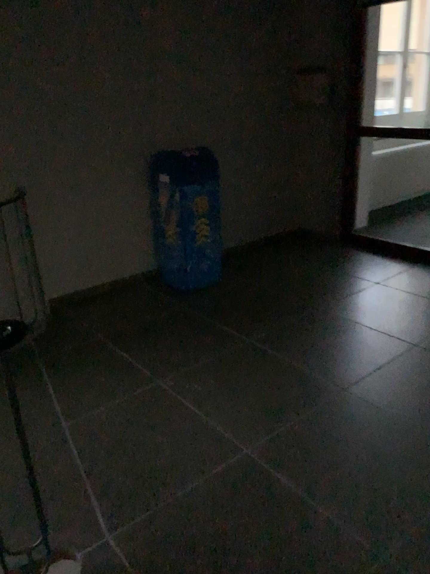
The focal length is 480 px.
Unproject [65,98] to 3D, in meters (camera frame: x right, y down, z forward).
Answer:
(-1.04, -1.27, 3.35)

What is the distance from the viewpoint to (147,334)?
125 inches

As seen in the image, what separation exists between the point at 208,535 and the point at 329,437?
0.72 m

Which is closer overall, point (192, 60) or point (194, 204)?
point (194, 204)

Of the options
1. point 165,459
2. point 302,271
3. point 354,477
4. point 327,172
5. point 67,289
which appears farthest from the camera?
point 327,172

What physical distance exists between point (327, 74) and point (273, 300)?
2.30 metres

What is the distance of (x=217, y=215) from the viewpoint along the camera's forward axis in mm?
3797

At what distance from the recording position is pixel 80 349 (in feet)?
9.91

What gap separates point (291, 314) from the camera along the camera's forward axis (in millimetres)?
3330

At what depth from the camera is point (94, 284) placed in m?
3.91

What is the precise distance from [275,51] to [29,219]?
8.85ft

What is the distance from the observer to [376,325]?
312 centimetres

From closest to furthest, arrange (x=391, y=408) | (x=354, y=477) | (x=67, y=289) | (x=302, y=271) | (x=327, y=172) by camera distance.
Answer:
(x=354, y=477)
(x=391, y=408)
(x=67, y=289)
(x=302, y=271)
(x=327, y=172)

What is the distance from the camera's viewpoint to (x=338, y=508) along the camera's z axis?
1.78m

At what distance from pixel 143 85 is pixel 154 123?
0.29m

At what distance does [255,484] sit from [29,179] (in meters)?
2.54

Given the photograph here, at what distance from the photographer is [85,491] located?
1.91 metres

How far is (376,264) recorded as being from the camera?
413cm

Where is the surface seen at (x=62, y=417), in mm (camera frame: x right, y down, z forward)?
(-749, 674, 2377)

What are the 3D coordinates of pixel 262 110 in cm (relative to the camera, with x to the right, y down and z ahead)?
(45, -160, 450)

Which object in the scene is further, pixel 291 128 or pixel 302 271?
pixel 291 128

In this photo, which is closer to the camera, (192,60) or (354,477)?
(354,477)

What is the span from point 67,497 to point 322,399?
1269 millimetres
